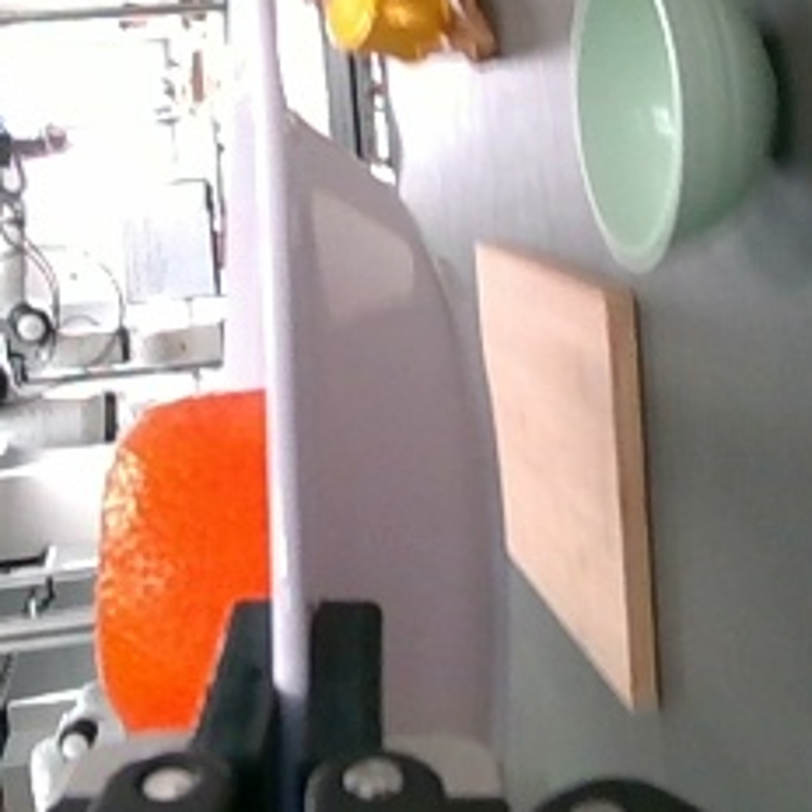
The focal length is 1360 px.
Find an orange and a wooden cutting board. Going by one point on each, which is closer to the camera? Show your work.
Orange: pixel (183, 512), depth ~ 20.8 cm
Wooden cutting board: pixel (554, 330), depth ~ 87.1 cm
Compare the depths: 20.8 < 87.1
Answer: orange
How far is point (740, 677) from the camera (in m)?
0.641
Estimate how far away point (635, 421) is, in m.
0.757
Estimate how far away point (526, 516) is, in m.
0.979
